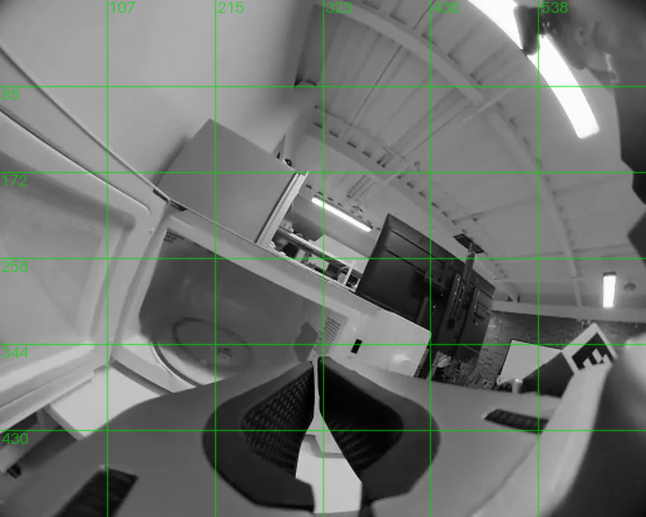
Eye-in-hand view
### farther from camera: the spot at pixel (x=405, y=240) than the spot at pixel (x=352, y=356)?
yes

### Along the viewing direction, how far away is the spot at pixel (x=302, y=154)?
approx. 2882 mm

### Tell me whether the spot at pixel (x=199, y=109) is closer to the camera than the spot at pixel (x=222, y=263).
no

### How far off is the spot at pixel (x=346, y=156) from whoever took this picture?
approx. 2414 mm

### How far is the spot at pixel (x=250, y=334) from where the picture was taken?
approx. 449 mm

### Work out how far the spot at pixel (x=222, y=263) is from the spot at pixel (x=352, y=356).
approx. 372 mm

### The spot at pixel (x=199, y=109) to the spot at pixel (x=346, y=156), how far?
approx. 2061 mm

